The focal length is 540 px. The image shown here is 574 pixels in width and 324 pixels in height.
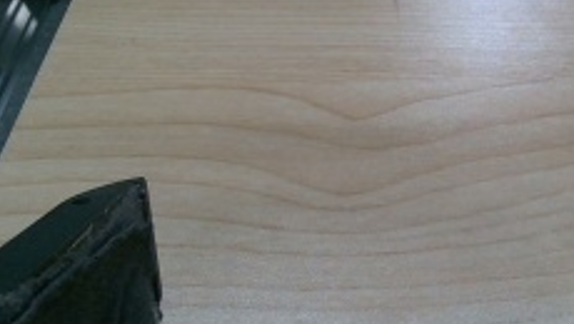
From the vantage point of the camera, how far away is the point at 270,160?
14.0 centimetres

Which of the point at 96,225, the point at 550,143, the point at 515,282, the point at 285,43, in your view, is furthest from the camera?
the point at 285,43

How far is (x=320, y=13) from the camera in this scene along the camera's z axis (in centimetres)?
17.5

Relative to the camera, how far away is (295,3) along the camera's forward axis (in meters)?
0.179

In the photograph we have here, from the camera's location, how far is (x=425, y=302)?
0.112m

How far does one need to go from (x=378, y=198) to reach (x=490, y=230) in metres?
0.028

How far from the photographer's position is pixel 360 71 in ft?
0.516

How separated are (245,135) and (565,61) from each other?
3.78 inches

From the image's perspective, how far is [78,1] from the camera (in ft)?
0.622

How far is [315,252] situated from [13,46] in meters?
1.272

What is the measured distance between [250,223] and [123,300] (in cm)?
5.1

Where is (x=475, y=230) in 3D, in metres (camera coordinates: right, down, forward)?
(0.044, 0.016, 0.121)

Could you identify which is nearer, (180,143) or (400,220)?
(400,220)

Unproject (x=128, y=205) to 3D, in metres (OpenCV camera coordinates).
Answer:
(-0.022, 0.006, 0.082)

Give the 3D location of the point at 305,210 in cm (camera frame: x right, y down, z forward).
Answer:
(0.5, 1.2, 13.0)

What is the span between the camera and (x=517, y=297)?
4.33 inches

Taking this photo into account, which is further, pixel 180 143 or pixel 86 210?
pixel 180 143

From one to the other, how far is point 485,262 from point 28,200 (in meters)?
0.109

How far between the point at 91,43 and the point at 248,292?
0.099 m

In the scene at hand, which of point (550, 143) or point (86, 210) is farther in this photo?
point (550, 143)

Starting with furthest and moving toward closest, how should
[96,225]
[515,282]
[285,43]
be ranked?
[285,43] > [515,282] > [96,225]

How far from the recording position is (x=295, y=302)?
0.116m

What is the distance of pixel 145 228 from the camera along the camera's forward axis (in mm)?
85
